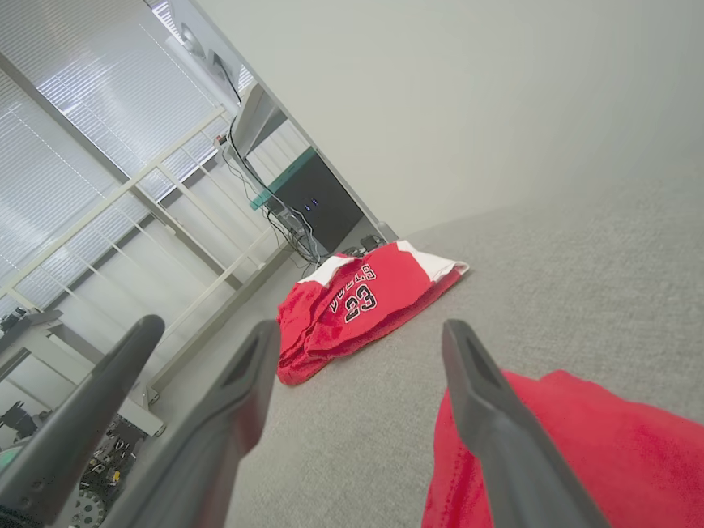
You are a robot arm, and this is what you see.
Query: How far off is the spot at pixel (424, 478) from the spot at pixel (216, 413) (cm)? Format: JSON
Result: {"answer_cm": 16.1}
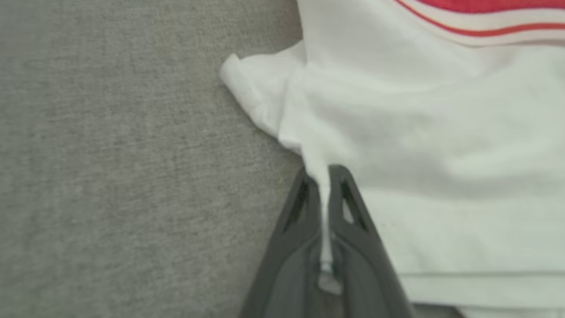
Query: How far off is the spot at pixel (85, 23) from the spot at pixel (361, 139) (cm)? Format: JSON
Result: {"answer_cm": 11.5}
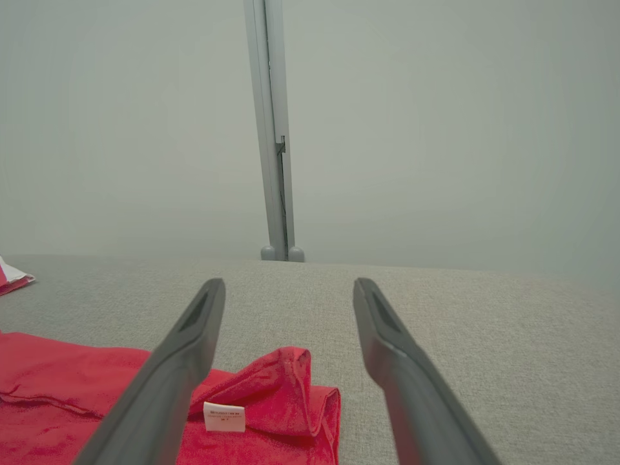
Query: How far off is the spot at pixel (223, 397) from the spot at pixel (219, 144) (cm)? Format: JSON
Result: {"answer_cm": 63.8}
